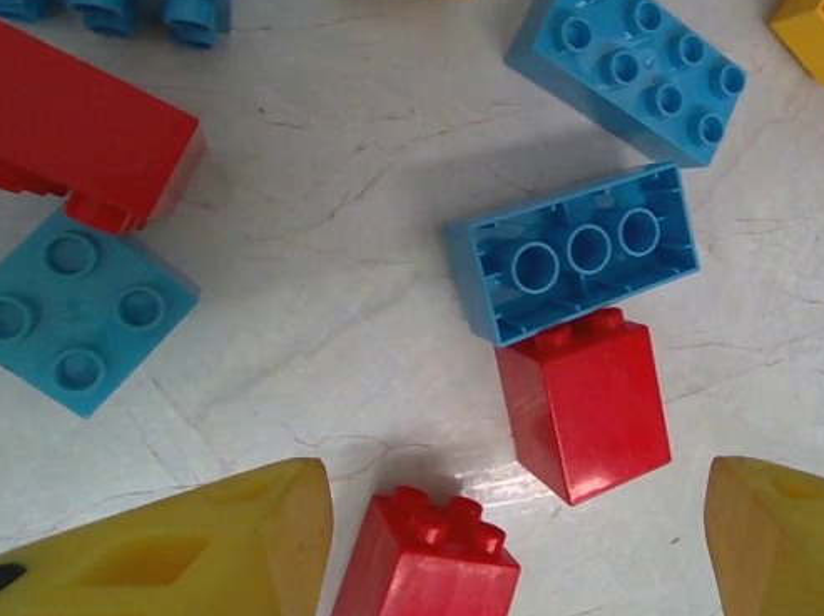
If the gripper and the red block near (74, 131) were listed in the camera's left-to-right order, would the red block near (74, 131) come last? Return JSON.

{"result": "no"}

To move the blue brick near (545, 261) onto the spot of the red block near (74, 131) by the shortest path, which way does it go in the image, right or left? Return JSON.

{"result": "left"}

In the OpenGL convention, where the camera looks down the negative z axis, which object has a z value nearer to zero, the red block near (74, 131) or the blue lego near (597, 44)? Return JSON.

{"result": "the red block"}

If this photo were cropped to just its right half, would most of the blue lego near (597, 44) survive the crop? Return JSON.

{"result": "yes"}

